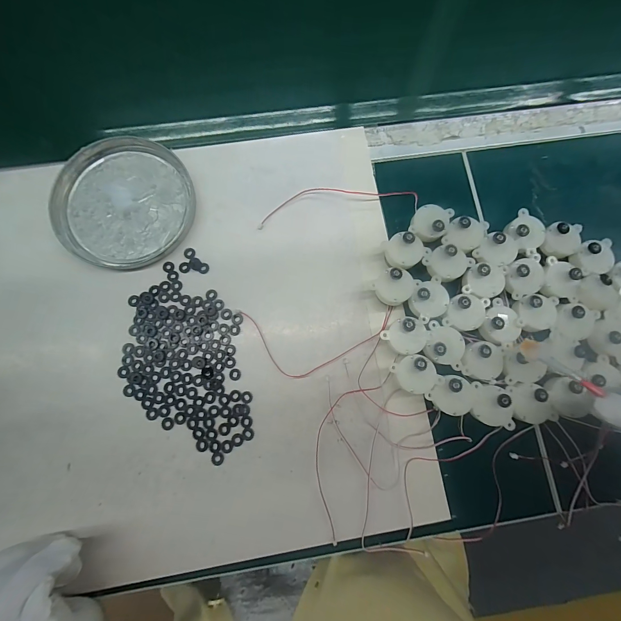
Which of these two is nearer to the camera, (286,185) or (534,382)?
(534,382)

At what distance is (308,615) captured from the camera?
21.0 cm

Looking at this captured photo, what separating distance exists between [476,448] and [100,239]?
1.301ft

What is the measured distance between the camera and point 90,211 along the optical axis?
289 mm

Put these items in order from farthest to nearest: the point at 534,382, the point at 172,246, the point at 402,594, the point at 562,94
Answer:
the point at 562,94 → the point at 172,246 → the point at 534,382 → the point at 402,594

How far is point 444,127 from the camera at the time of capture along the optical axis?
1.033 feet

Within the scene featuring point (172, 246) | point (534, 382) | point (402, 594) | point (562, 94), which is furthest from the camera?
point (562, 94)

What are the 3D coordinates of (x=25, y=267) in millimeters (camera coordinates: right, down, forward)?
(-291, -44, 301)

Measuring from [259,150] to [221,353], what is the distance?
0.209 m

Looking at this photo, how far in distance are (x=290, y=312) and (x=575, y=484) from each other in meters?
0.284

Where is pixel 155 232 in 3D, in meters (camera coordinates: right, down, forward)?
(-0.151, -0.076, 0.288)

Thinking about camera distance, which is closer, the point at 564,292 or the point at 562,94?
the point at 564,292

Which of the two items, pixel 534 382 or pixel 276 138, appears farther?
pixel 276 138

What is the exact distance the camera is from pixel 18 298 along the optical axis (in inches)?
11.68

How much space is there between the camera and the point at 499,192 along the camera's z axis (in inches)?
11.93

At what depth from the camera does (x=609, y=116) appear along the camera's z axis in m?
0.320

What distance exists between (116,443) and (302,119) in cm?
36.1

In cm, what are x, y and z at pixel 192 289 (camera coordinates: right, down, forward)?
(-11.1, -2.0, 27.9)

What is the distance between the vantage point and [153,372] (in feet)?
0.868

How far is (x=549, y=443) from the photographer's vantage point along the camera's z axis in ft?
0.856

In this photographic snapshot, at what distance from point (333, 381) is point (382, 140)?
25.4cm

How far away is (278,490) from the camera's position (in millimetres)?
250

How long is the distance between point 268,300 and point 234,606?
246mm
